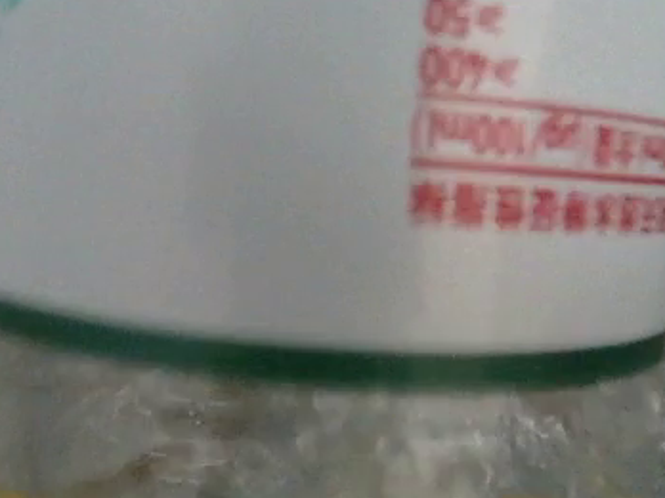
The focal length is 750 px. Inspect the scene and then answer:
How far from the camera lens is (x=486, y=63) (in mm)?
57

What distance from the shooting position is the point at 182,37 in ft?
0.172

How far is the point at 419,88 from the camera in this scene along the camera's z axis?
0.181 ft

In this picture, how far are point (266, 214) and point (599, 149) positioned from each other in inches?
1.09

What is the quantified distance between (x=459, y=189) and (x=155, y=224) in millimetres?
23

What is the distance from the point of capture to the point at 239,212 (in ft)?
0.180

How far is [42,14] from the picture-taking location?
0.176 ft

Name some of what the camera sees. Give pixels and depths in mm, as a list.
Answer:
- white-label bottle (293,90): 53 mm

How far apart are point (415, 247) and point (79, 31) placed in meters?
0.029

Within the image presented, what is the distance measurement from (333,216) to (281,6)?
0.60 inches

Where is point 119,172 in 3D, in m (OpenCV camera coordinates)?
(-0.016, -0.006, 0.055)

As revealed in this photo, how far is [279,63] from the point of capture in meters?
0.053

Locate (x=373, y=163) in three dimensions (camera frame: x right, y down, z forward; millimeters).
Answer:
(3, -6, 55)

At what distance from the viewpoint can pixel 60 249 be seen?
0.187 ft

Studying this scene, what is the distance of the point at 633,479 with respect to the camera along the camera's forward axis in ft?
0.441
